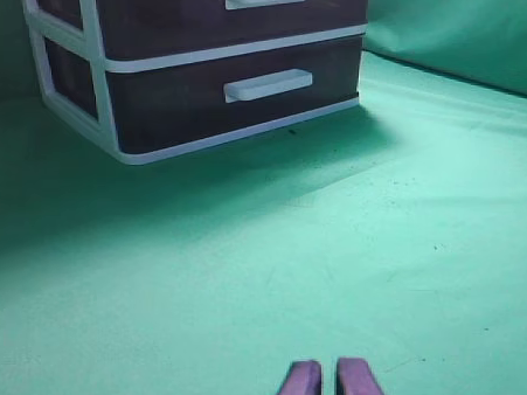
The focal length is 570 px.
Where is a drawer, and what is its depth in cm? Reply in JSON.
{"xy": [172, 106], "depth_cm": 58.3}
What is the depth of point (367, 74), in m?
0.882
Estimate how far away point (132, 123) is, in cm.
56.7
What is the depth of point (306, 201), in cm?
53.9
